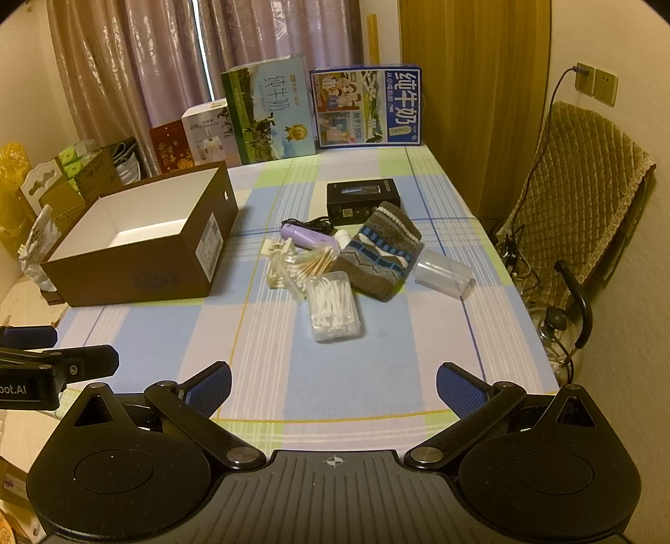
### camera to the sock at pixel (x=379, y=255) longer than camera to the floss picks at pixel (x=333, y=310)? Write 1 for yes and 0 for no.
1

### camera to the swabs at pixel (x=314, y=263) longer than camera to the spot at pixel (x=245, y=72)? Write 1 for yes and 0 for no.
0

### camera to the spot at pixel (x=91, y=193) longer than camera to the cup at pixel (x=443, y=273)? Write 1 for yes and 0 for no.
1

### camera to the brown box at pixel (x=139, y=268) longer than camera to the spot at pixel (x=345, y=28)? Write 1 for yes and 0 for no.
0

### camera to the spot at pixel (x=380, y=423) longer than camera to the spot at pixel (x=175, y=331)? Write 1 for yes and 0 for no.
0

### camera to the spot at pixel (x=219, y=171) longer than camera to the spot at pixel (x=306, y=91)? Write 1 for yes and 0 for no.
0

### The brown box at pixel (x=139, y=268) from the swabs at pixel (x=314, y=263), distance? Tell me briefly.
Just about 26.5 centimetres.

